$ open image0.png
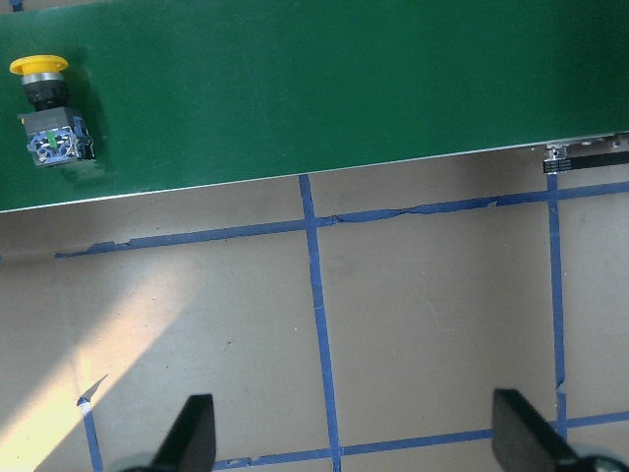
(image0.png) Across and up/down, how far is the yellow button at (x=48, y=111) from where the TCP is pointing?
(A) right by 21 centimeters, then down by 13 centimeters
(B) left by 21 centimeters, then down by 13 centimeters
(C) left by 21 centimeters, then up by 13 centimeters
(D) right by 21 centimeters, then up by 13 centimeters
(C)

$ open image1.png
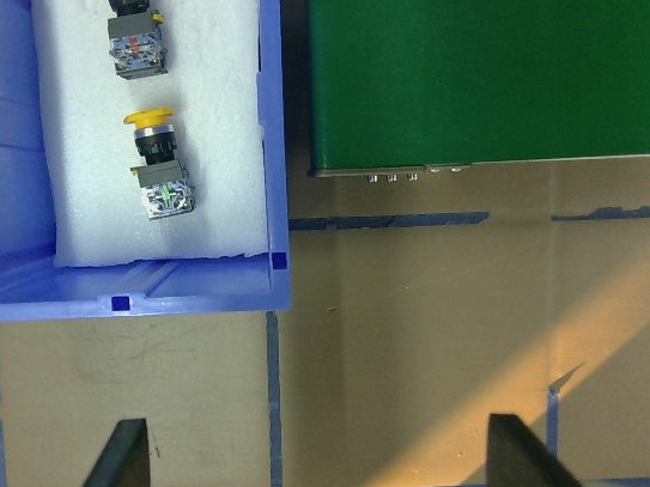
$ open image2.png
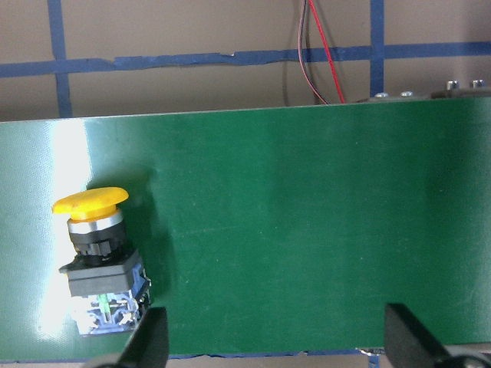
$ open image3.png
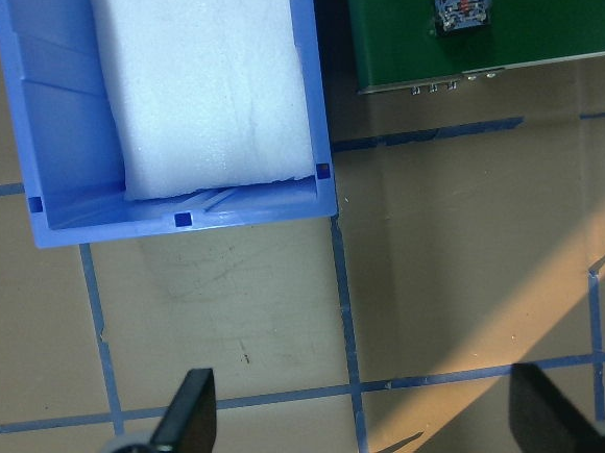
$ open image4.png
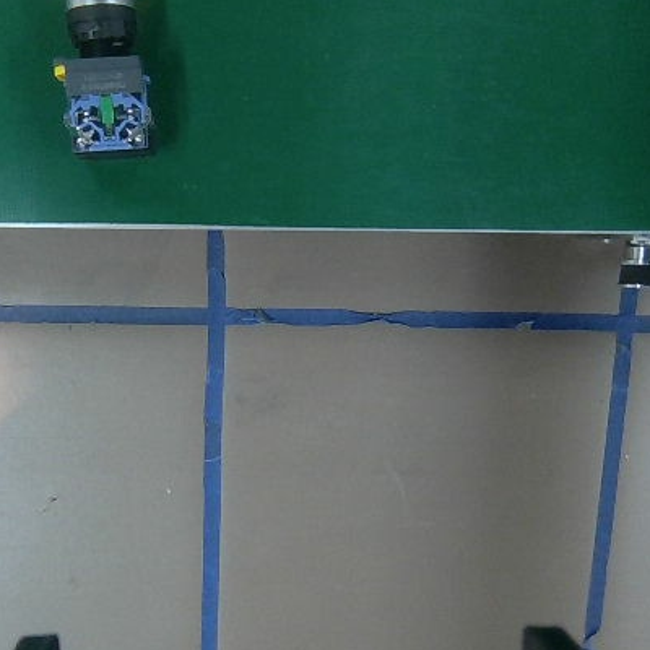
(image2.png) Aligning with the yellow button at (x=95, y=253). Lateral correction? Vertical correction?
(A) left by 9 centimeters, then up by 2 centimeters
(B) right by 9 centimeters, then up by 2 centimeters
(A)

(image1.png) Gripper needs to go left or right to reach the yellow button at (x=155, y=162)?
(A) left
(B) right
(A)

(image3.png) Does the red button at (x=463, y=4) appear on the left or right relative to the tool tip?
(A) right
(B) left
(A)

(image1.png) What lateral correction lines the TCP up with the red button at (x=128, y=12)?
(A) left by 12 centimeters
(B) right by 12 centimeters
(A)

